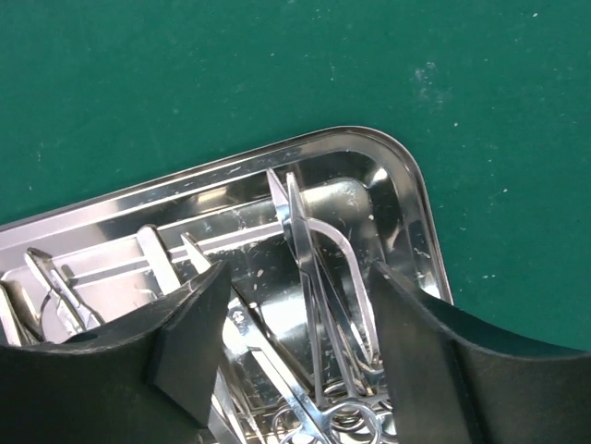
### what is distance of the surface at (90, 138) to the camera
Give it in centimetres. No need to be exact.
In camera coordinates, the surface at (90, 138) has a depth of 18cm.

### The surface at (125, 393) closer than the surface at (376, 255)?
Yes.

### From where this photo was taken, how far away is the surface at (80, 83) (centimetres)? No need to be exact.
Along the camera's viewing axis, the surface at (80, 83) is 17cm out.

